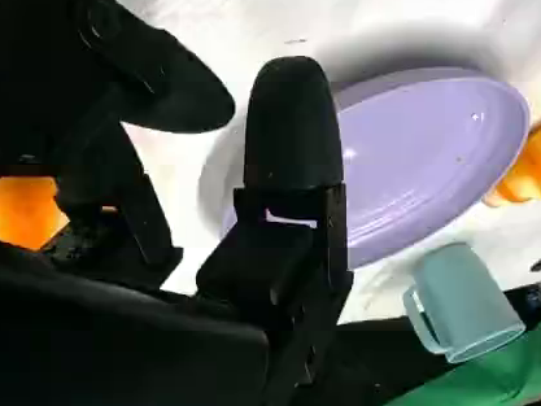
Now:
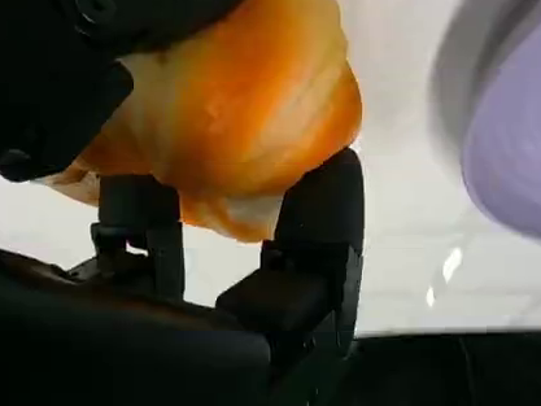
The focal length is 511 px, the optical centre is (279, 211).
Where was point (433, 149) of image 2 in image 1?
[206, 229]
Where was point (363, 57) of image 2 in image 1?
[153, 185]
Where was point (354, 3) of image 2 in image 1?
[144, 159]
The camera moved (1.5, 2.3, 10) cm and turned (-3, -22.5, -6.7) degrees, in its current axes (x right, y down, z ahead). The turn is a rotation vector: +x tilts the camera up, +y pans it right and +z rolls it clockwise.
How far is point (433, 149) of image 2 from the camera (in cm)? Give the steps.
In image 1: (206, 229)
Lens distortion: small
With the camera's turn undone = (206, 229) rotated by (3, 22.5, 6.7) degrees = (409, 205)
Parallax in y = 205 − 149 = 56 px
Pixels from centre = 205 − 211 = -6 px
Depth = (focal length × move down − pixels from centre × move ahead) ÷ parallax = (511 × 2.3 − (-6) × 10) ÷ 56 = (1175.3 − (-60)) ÷ 56 = 1235.3 ÷ 56 = 22.1 cm
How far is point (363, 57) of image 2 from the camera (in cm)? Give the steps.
In image 1: (153, 185)
Lens distortion: small
With the camera's turn undone = (153, 185) rotated by (3, 22.5, 6.7) degrees = (362, 156)
Parallax in y = 156 − 57 = 99 px
Pixels from centre = 156 − 211 = -55 px
Depth = (focal length × move down − pixels from centre × move ahead) ÷ parallax = (511 × 2.3 − (-55) × 10) ÷ 99 = (1175.3 − (-550)) ÷ 99 = 1725.3 ÷ 99 = 17.4 cm
